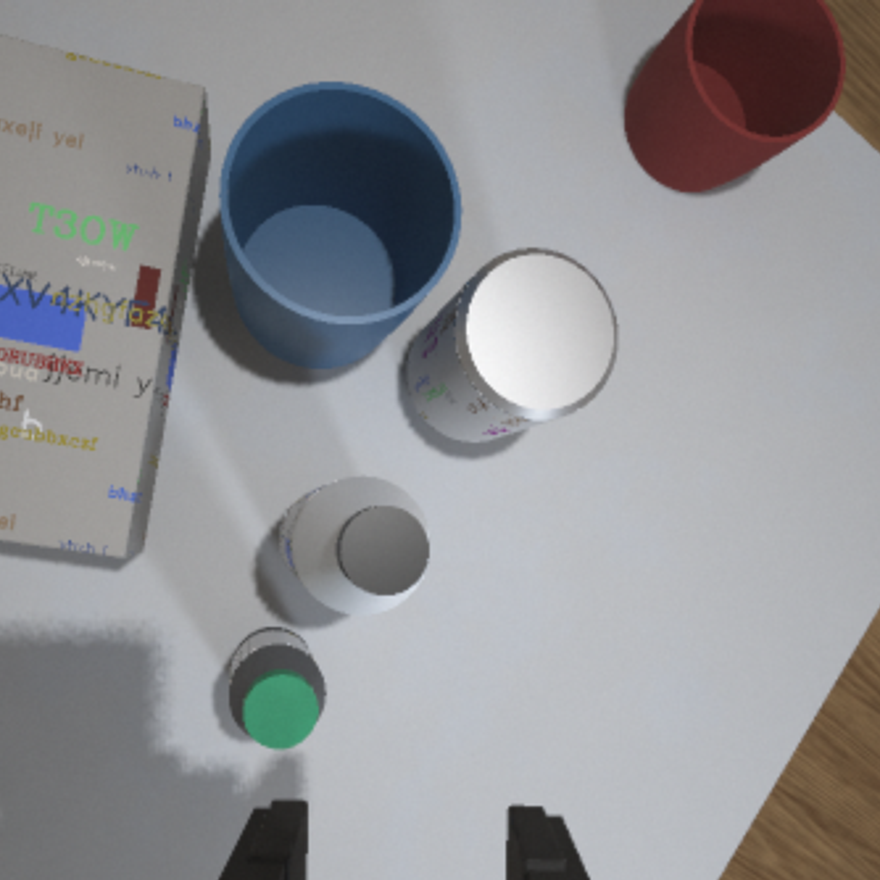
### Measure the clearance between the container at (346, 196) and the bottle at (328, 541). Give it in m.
0.060 m

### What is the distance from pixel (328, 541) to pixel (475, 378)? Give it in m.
0.099 m

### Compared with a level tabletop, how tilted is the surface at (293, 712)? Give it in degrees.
0°

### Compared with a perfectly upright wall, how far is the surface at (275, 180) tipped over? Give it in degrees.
2°

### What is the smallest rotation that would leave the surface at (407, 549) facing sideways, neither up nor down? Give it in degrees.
90°

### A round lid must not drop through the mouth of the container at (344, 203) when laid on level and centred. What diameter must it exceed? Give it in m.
0.090 m

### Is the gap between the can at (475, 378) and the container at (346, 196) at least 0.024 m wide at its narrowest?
no

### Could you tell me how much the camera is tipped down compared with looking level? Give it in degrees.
75°

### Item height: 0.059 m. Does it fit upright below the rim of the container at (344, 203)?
yes

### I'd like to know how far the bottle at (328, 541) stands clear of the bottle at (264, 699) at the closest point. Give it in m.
0.026 m

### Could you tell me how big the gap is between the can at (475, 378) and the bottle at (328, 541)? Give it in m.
0.054 m

